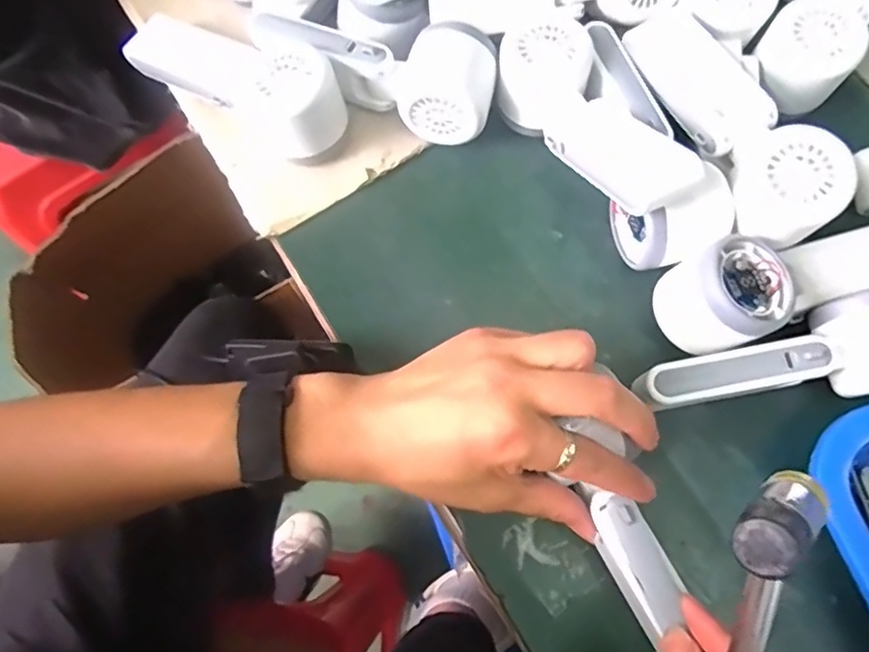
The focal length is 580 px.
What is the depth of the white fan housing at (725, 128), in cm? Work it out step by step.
Opposite edges: (673, 8), (812, 234)
Real span: about 15.8 cm
Span in pixels = sqrt((812 - 673)^2 + (234 - 8)^2) = 265 px
Depth = focal length * real span / span in pixels = 580 * 15.8 / 265 = 34.6 cm
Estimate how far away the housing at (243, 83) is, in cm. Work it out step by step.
Opposite edges: (151, 17), (345, 133)
Real span: about 15.0 cm
Span in pixels = sqrt((345 - 151)^2 + (133 - 17)^2) = 226 px
Depth = focal length * real span / span in pixels = 580 * 15.0 / 226 = 38.5 cm
